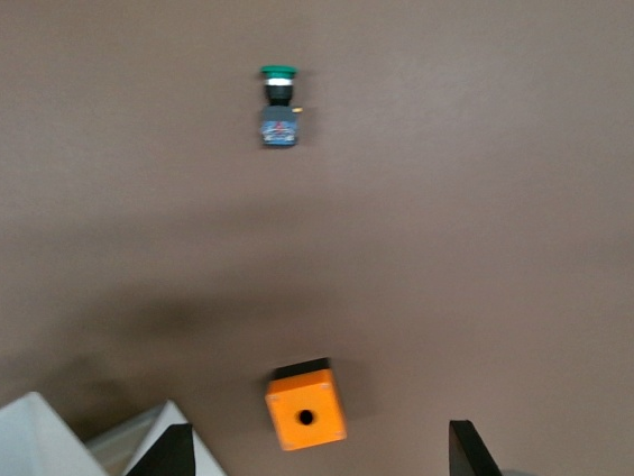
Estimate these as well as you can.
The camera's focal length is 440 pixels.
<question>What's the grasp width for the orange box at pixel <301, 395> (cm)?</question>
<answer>8.0 cm</answer>
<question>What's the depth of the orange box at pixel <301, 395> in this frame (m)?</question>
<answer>Close to 0.497 m.</answer>
